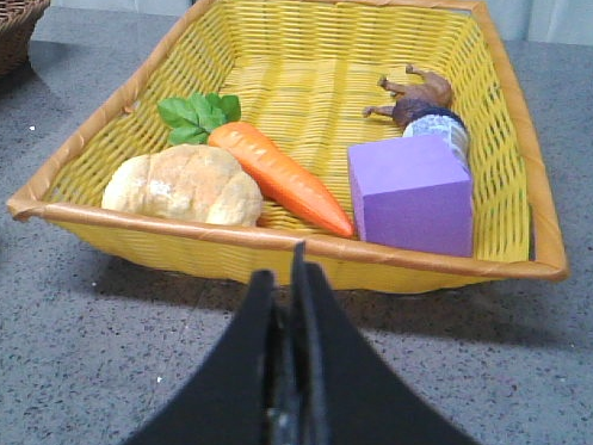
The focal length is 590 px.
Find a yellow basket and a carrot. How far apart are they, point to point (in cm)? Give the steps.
Yellow basket: at (302, 57), depth ≈ 63.3 cm
Carrot: at (202, 118), depth ≈ 45.3 cm
Gap in the image plane ≈ 11.4 cm
Depth gap = 63.3 - 45.3 = 18.0 cm
Total distance = sqrt(gap in the image plane^2 + depth gap^2) = sqrt(11.4^2 + 18.0^2) = 21.3 cm
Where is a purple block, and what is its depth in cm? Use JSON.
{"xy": [412, 189], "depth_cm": 32.4}
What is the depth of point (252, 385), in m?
0.074
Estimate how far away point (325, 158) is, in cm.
47.4
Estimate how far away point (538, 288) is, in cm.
36.3
